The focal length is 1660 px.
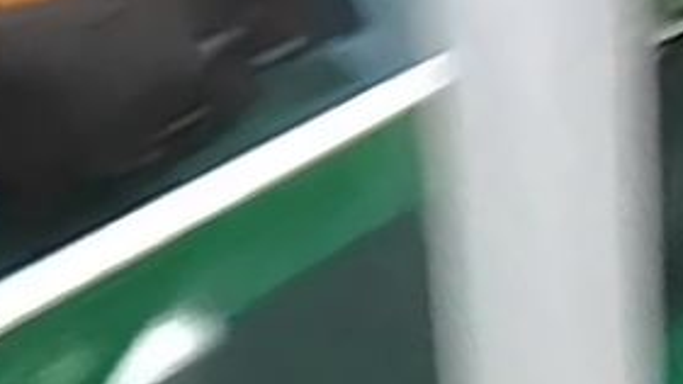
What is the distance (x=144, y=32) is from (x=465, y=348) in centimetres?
64.7

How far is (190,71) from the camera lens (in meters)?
1.095

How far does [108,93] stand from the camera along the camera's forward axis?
109.4cm

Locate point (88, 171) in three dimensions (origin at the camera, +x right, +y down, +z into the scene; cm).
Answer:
(-16.7, -1.3, 110.9)

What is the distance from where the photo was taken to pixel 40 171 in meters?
1.123

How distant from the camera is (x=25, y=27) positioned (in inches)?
42.41

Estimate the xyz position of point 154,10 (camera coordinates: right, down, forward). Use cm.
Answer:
(-12.1, -11.7, 108.5)

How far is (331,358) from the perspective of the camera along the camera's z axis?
0.829 m

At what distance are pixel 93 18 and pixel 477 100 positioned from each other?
0.675 meters

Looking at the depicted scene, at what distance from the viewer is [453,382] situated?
48.1cm

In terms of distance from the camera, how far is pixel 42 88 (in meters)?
1.094

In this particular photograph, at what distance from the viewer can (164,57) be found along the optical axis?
109.0cm

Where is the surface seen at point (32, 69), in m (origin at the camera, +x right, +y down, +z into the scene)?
(-0.200, -0.079, 1.090)

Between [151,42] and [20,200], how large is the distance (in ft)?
0.482

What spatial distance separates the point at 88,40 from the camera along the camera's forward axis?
42.66 inches
